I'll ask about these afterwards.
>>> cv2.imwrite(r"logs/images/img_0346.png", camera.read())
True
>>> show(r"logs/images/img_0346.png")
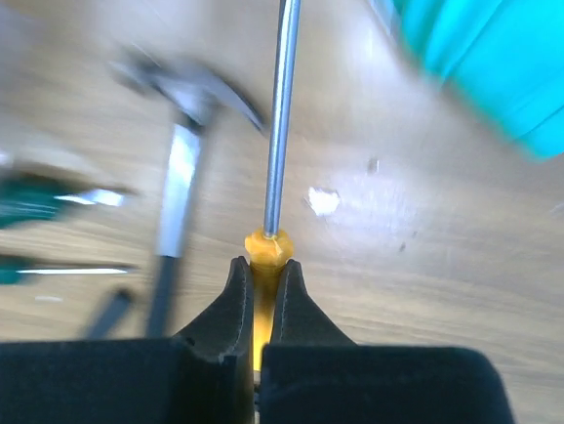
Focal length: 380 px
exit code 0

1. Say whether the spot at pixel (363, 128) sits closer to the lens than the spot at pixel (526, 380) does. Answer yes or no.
yes
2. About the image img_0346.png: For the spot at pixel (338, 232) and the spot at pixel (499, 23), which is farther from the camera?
spot at pixel (338, 232)
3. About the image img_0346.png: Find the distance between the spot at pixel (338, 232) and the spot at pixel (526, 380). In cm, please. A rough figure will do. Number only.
19
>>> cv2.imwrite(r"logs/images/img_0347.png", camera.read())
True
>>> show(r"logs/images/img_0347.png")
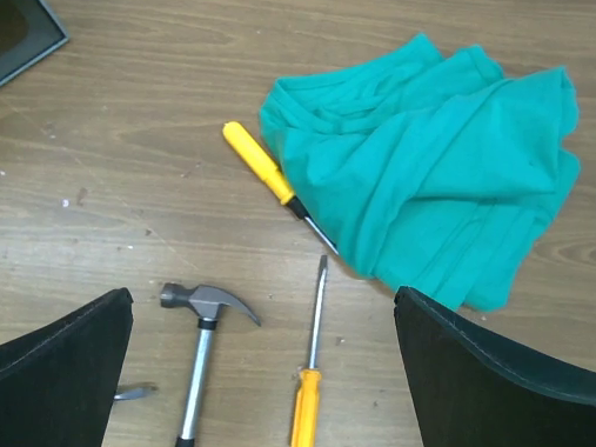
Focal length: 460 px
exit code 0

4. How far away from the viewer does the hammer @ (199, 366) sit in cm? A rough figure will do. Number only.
35
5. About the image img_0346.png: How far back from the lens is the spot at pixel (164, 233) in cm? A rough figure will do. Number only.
26
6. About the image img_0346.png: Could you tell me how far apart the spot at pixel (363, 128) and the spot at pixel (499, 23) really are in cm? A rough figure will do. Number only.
8
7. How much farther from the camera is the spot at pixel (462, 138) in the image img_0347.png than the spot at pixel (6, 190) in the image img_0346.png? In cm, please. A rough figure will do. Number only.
9
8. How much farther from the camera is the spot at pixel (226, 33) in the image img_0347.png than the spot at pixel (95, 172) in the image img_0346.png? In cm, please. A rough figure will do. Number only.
15
